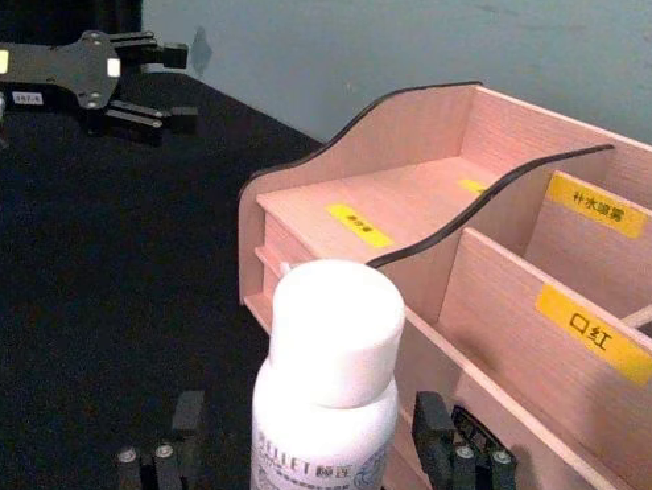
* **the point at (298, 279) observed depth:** 14 centimetres
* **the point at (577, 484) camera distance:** 17 centimetres
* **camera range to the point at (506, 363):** 26 centimetres
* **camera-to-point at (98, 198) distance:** 47 centimetres
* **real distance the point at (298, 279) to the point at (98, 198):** 39 centimetres
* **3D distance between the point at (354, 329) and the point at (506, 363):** 15 centimetres
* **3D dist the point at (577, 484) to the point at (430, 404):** 5 centimetres
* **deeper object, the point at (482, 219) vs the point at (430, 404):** the point at (482, 219)
